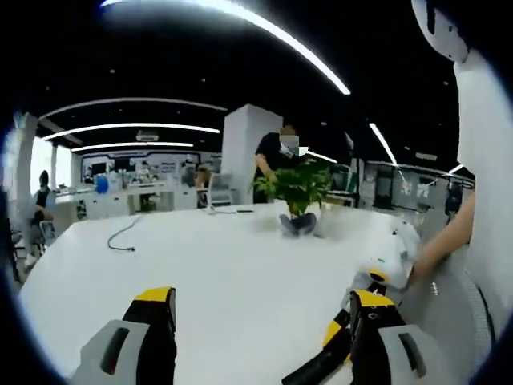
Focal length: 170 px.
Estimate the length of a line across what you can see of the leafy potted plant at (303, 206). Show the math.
True span ≈ 30.1 cm
Opposite edges: (288, 169), (313, 228)
Span in the image = √((313 − 288)² + (228 − 169)²) = 64 px
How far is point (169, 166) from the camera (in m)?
3.940
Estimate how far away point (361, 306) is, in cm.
7.7
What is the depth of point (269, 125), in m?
3.284
